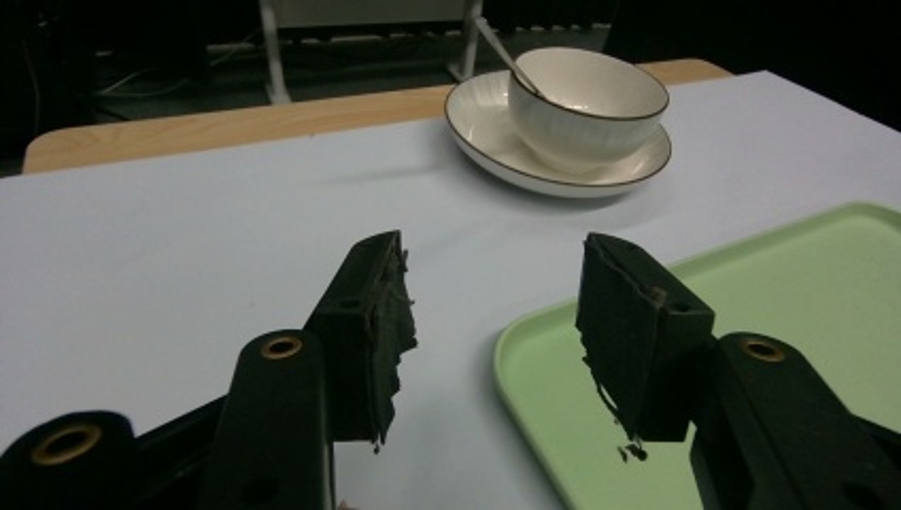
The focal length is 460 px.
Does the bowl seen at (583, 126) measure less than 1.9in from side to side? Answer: no
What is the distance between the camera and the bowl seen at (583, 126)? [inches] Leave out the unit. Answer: 12
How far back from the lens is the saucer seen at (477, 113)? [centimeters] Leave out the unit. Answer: 40
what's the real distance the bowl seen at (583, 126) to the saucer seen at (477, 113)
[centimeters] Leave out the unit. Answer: 13
